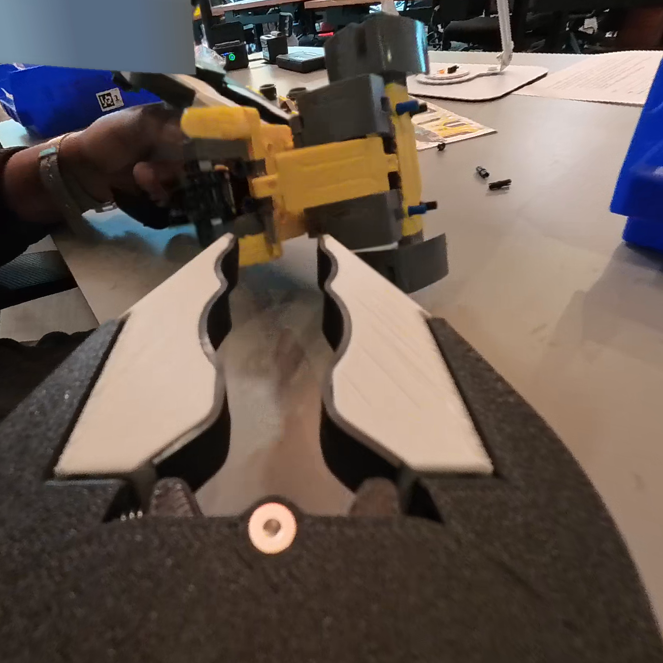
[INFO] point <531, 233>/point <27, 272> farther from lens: point <27, 272>
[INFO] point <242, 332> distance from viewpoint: 0.225 metres
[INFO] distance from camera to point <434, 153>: 0.382 metres
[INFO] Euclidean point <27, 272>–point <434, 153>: 0.453 metres
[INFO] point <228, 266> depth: 0.118 metres
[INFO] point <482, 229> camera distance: 0.283 metres
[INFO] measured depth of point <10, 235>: 0.316 metres
